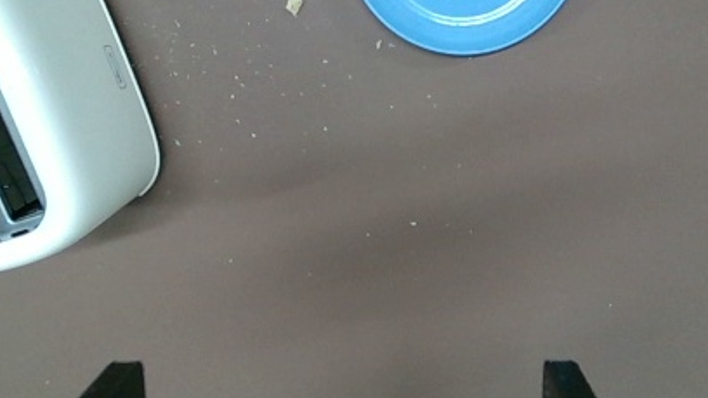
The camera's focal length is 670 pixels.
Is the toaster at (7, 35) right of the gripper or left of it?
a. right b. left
b.
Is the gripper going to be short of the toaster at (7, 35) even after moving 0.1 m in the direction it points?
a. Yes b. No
a.
